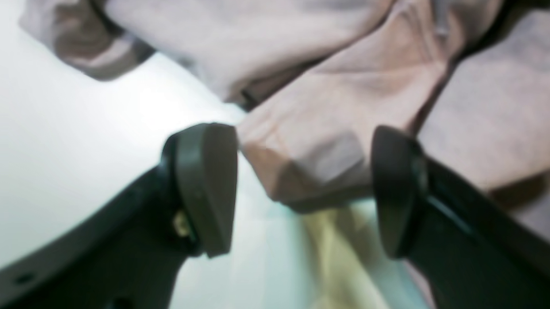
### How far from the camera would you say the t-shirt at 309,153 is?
12.9 centimetres

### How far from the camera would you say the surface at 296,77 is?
15.4 centimetres

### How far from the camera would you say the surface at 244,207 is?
14.4 centimetres

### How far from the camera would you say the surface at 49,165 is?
16.5 centimetres

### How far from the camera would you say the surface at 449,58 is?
13.8 centimetres

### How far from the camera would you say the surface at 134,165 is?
15.7 centimetres

